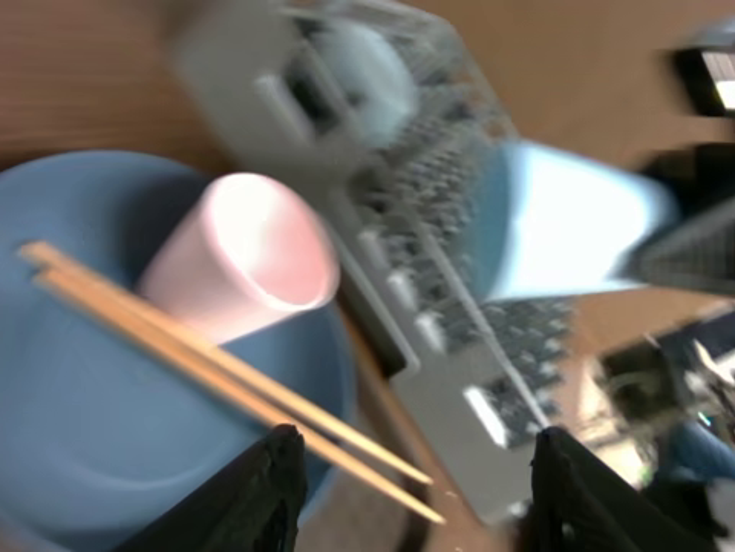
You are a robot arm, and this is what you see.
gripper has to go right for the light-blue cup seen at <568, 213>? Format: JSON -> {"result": true}
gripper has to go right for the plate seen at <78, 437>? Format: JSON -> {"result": false}
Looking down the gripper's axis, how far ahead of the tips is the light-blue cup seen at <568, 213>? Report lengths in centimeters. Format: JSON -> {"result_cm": 12}
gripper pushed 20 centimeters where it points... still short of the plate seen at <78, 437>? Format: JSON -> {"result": false}
